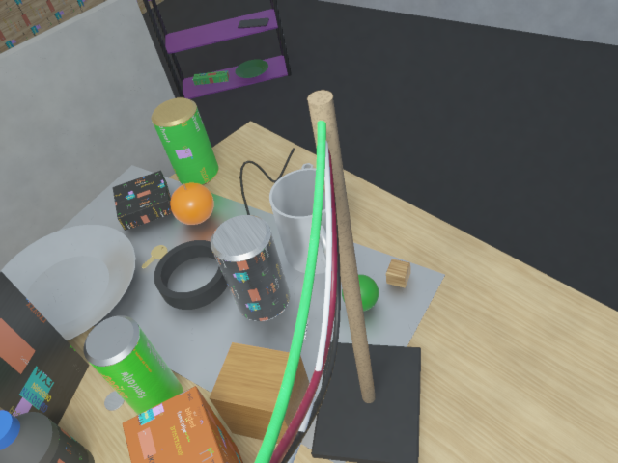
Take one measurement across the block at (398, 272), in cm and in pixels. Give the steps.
Real span: about 3.0 cm
Edges: (395, 285), (401, 261)
Span in pixels = sqrt((401 - 395)^2 + (285 - 261)^2) = 25 px
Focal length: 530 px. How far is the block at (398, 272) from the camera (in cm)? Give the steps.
Depth = focal length * real span / span in pixels = 530 * 3.0 / 25 = 63.6 cm
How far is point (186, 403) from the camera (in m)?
0.432
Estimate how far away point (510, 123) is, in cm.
220.0
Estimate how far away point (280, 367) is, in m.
0.499
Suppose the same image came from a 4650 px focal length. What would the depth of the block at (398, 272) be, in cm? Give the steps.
Depth = focal length * real span / span in pixels = 4650 * 3.0 / 25 = 558.0 cm
